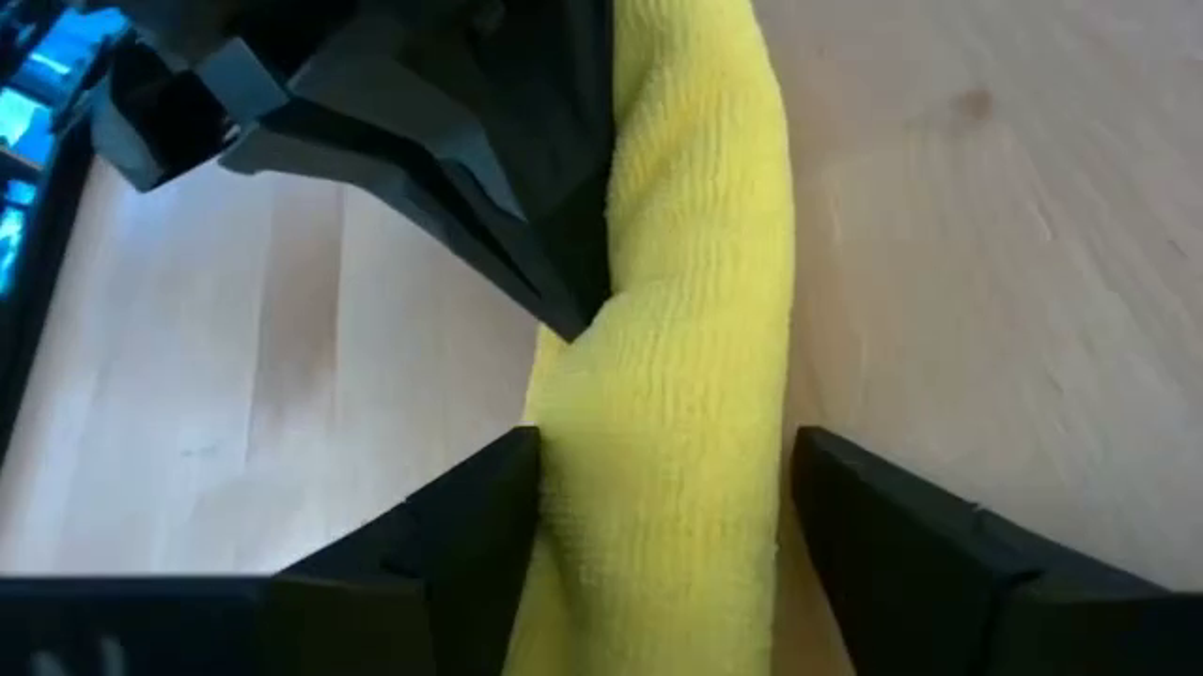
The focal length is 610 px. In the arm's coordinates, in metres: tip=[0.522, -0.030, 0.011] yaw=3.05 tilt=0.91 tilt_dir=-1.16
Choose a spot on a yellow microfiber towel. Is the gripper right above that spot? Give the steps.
Yellow microfiber towel: pixel (670, 357)
Where the gripper would land: (663, 449)
Error right in the image ~ 0.008 m
Error up in the image ~ 0.011 m
Image right, in the arm's axes = (cos(yaw), sin(yaw)) = (cos(3.05), sin(3.05)) = (-0.996, 0.091)
Image up, in the arm's axes = (-sin(yaw), cos(yaw)) = (-0.091, -0.996)
Move = error right * image right + error up * image up = 0.008 * (-0.996, 0.091) + 0.011 * (-0.091, -0.996) = (-0.009, -0.010) m
Goal = tip + move = (0.522, -0.030) + (-0.009, -0.010) = (0.513, -0.040) m
Length of the move = sqrt((-0.009)**2 + (-0.010)**2) = 0.013 m
Lined up (within 0.02 m)? 0.013 < 0.02, so yes
